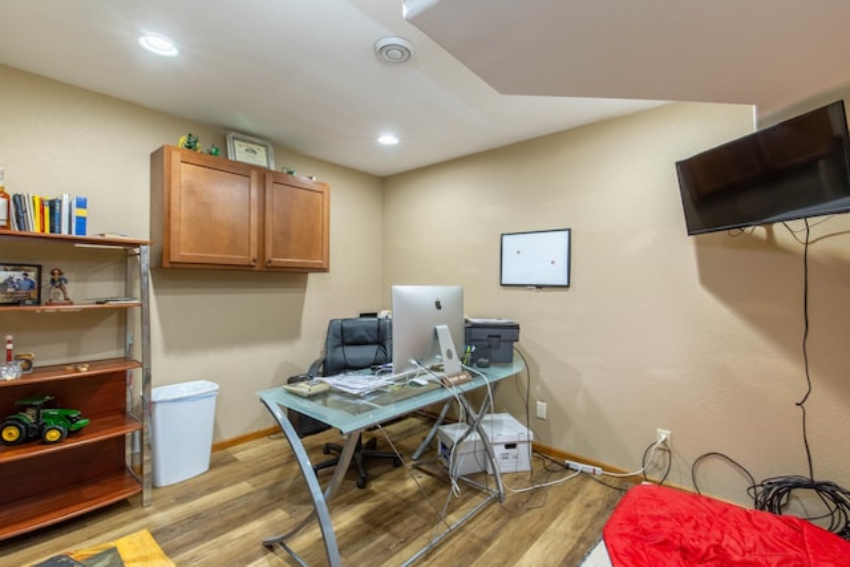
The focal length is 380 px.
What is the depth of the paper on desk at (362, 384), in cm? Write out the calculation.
Edges: (321, 379), (392, 375)
True span ≈ 36.7 cm
Span in the image = √((392 - 321)² + (379 - 375)²) = 71 px
Depth = focal length × true span / span in the image = 380 × 36.7 / 71 = 196.4 cm
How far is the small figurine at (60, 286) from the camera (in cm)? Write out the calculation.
Edges: (59, 268), (59, 304)
True span ≈ 21.1 cm
Span in the image = 304 - 268 = 36 px
Depth = focal length × true span / span in the image = 380 × 21.1 / 36 = 222.7 cm
